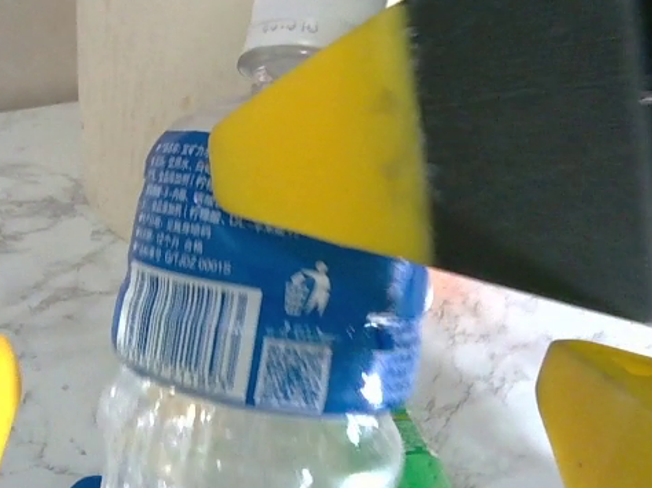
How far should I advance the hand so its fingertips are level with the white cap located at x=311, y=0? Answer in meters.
Approx. 0.047 m.
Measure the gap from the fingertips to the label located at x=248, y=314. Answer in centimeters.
Approx. 1.3 cm.
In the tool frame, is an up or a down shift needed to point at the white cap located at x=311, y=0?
Up.
